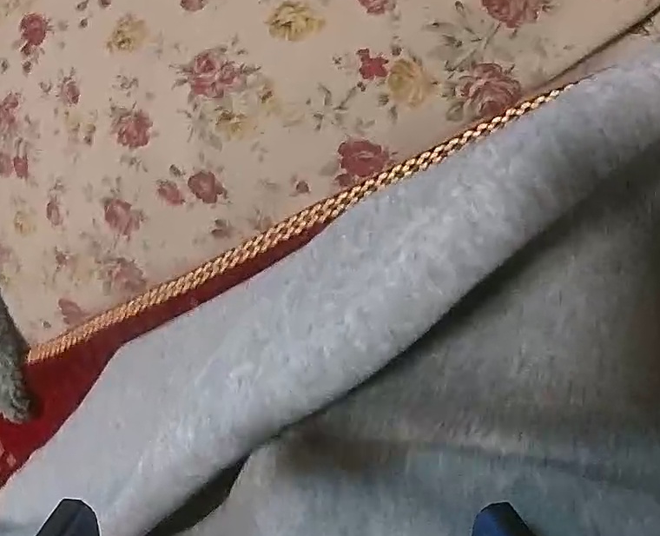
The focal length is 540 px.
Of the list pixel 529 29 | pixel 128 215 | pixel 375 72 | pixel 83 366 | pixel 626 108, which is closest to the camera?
pixel 626 108

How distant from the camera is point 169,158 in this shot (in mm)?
302

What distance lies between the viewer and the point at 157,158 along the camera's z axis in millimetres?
304

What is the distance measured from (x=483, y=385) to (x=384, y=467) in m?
0.04

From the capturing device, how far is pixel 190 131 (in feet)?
0.96

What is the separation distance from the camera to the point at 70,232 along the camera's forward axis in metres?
0.35

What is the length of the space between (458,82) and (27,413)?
452 mm

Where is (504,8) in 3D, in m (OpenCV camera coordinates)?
(0.082, -0.123, 0.219)

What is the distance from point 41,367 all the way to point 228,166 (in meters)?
0.27

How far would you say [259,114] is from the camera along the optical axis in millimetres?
277

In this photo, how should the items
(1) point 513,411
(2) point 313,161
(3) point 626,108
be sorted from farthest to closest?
(2) point 313,161, (1) point 513,411, (3) point 626,108

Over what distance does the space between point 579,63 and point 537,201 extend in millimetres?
149

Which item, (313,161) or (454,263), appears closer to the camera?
(454,263)

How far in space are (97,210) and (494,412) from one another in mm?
289

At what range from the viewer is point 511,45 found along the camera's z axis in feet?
0.74

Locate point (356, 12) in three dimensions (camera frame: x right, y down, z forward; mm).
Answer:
(15, -125, 240)

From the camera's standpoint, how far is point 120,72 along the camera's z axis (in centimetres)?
29.0

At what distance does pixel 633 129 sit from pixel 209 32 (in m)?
0.23

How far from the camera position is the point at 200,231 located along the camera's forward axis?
0.32 metres

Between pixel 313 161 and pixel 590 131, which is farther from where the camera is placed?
pixel 313 161

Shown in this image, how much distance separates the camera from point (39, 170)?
1.112 ft

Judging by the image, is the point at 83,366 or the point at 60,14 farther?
the point at 83,366

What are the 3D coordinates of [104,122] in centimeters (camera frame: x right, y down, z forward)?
(-13.7, -9.6, 30.6)
